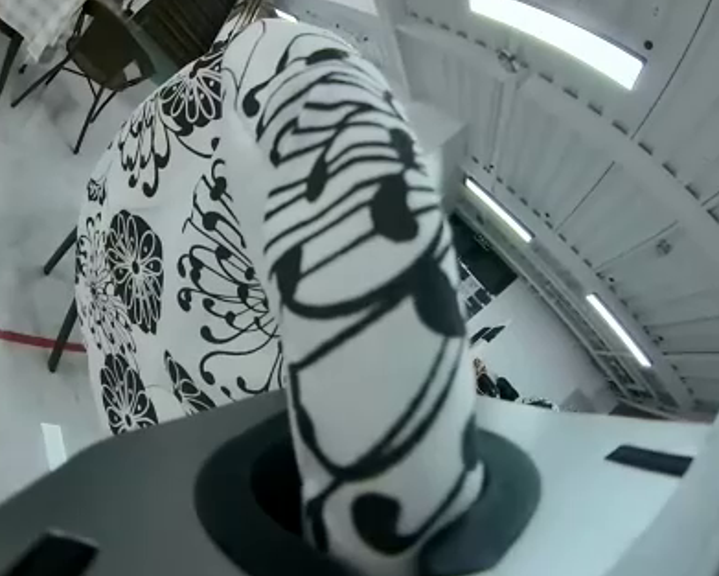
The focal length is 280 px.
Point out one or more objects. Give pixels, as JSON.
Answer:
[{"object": "cushion", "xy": [359, 262]}]

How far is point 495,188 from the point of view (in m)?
3.583

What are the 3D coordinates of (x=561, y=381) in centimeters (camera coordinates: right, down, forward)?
(364.2, 185.4, 446.5)

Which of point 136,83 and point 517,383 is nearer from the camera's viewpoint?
point 136,83

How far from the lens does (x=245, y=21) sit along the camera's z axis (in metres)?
3.155

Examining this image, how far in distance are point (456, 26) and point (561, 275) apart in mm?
3745

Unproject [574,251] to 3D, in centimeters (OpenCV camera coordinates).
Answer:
(281.3, -36.8, 309.3)

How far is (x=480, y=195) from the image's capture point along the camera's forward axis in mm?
3333

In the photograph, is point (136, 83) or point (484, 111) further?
point (484, 111)

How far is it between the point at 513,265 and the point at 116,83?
5.746m

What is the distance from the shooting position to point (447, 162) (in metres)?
3.601

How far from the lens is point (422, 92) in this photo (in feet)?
10.595

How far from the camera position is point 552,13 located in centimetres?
82.6

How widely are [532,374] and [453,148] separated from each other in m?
4.180

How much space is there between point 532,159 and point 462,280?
120.14 inches

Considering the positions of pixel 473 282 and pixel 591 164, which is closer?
pixel 591 164

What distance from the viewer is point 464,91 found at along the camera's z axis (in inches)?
100.42

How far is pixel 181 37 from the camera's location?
260.4 cm
